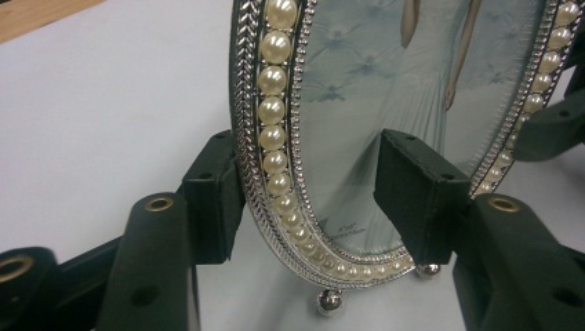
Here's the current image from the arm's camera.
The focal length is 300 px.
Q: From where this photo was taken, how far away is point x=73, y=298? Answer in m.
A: About 0.058 meters
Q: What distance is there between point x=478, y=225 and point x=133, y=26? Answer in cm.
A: About 31.3 centimeters
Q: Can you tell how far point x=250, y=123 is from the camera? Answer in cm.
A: About 7.4 centimeters
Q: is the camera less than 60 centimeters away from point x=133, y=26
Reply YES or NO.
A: YES
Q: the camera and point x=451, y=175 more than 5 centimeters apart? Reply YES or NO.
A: YES
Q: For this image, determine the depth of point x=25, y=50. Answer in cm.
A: About 22.7 centimeters
